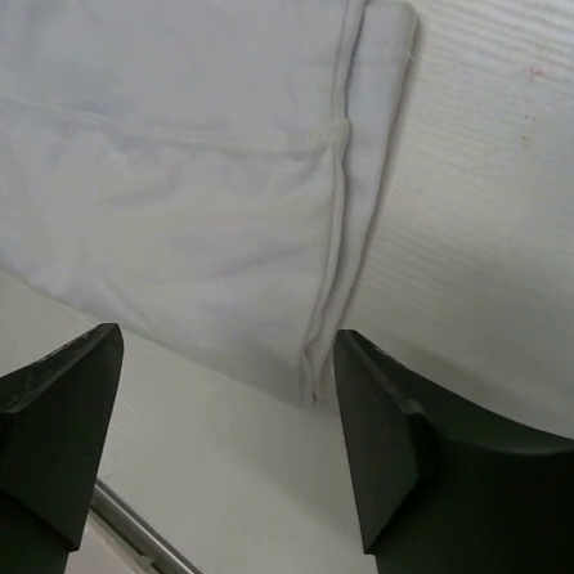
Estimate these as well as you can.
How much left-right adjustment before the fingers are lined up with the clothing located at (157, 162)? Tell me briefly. It comes to 4.0cm to the left.
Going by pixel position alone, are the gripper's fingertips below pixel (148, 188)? Yes.
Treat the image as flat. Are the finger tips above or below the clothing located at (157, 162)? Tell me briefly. The finger tips appear below the clothing located at (157, 162) in the image.
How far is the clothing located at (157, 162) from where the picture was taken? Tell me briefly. The clothing located at (157, 162) sits about 25.4cm away.
